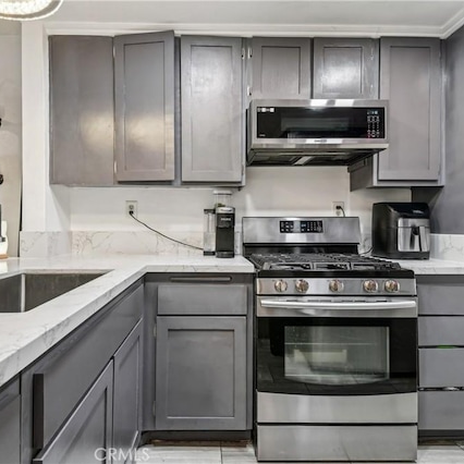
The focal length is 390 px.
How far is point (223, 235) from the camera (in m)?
2.299
